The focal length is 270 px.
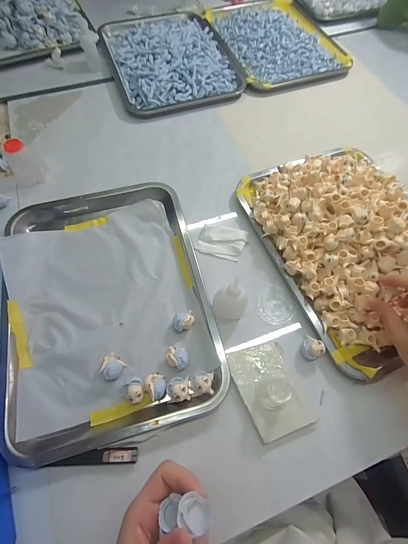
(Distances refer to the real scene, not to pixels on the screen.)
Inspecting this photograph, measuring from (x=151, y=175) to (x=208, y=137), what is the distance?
13.4 cm

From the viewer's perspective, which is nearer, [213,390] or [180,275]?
[213,390]

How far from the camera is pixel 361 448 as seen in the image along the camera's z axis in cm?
31.2

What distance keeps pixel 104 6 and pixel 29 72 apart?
318mm

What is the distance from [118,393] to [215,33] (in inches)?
32.26

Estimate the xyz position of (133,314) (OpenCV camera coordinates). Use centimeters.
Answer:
(-9.5, 5.8, 37.0)

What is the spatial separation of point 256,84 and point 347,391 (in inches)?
23.80

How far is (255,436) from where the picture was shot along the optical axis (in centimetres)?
30.8

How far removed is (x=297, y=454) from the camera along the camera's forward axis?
30.2cm

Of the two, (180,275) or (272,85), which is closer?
(180,275)

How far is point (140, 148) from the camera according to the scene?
1.730 ft

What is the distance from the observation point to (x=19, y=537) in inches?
10.79

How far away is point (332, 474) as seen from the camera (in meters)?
0.296

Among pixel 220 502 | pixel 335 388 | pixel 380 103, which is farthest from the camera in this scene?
pixel 380 103

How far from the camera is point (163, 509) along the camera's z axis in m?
0.210

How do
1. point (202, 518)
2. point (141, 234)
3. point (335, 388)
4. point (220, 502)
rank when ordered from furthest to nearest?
1. point (141, 234)
2. point (335, 388)
3. point (220, 502)
4. point (202, 518)

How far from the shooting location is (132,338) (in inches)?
14.07

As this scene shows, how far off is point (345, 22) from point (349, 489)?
1038 millimetres

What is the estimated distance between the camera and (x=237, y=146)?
0.523 meters

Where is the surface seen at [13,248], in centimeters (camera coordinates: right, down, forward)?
(-27.3, -3.3, 39.1)

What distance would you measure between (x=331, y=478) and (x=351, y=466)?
0.094ft

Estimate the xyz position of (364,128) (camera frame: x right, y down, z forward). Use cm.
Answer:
(32.8, -29.2, 55.9)

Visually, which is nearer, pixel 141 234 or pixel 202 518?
pixel 202 518
